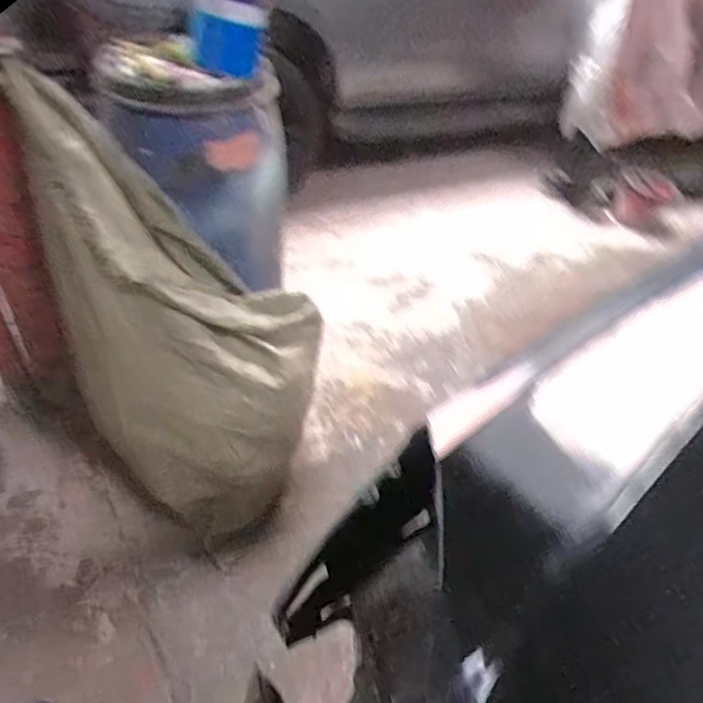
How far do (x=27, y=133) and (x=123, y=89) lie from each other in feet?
0.879

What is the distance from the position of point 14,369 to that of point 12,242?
0.520 m

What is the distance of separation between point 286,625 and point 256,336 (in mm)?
826

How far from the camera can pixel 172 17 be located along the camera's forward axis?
1.648 meters

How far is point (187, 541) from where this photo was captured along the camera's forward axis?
56.88 inches

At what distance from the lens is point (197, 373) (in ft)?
4.450

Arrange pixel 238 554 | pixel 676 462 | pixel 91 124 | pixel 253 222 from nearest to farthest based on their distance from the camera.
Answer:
pixel 676 462 → pixel 91 124 → pixel 238 554 → pixel 253 222

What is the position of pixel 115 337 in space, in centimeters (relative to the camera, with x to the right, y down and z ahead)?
(-61.3, -3.6, 143.5)

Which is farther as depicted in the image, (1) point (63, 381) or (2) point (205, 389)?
(1) point (63, 381)

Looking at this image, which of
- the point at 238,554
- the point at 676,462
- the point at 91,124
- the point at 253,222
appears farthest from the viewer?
the point at 253,222

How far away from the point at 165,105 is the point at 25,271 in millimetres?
577

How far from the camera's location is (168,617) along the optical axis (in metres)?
1.356

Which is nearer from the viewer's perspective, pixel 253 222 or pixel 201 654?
pixel 201 654

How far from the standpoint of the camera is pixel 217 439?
1.428m

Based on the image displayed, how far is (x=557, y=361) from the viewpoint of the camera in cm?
61.4

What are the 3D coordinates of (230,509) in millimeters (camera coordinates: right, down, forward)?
(-319, 416, 1463)

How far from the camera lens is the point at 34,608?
54.38 inches

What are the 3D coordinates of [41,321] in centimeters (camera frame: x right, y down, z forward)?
(-88.1, -8.4, 157.1)

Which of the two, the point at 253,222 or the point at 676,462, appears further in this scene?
the point at 253,222

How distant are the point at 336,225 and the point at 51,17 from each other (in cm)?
144.9

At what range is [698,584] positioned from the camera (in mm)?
434

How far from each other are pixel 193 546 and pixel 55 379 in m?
0.662

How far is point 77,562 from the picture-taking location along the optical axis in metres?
1.460
